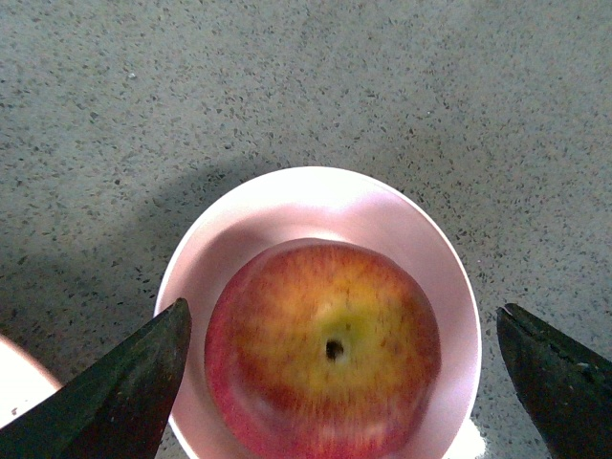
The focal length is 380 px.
Q: How far ahead of your fingertips is the bowl at (x=316, y=186), counting only the way the gripper faces?
A: ~5.5cm
Q: what's the in-plane offset to the bowl at (x=316, y=186) from the tool tip's line
A: Left by 0.5cm; up by 1.4cm
Q: What lateral offset separates the apple at (x=325, y=374) from the gripper's fingertips?
A: Left by 0.4cm
